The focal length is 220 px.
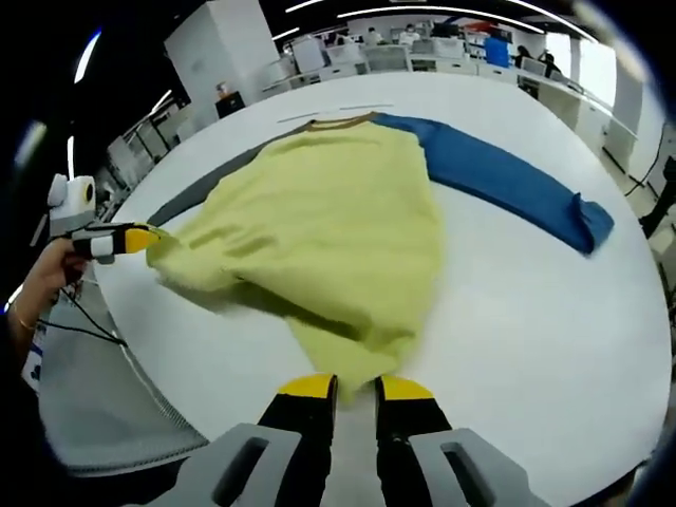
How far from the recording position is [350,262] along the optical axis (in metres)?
0.144

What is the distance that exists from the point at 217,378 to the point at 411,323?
5.87 inches

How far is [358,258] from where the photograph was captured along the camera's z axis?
14.7 centimetres

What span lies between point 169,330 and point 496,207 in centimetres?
34.7

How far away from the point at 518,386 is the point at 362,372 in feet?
0.316

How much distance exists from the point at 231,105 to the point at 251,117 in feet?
7.007

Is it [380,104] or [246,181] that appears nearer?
[246,181]

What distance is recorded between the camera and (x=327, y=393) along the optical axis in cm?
8.5

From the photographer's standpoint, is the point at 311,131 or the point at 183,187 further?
the point at 183,187

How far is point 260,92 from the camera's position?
1.966 m

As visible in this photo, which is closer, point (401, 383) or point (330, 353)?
point (401, 383)

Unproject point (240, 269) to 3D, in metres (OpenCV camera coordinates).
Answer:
(-0.081, -0.002, 0.150)

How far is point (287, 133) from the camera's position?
1.223ft

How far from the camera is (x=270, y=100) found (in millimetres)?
790

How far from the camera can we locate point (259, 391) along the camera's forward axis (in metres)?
0.128

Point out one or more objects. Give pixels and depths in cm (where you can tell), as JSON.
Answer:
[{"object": "grey mesh chair", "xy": [96, 412]}, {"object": "blue sleeve", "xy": [507, 179], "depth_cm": 18.1}]

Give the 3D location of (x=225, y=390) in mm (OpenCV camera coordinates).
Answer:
(-93, 88, 132)

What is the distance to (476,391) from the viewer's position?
100mm
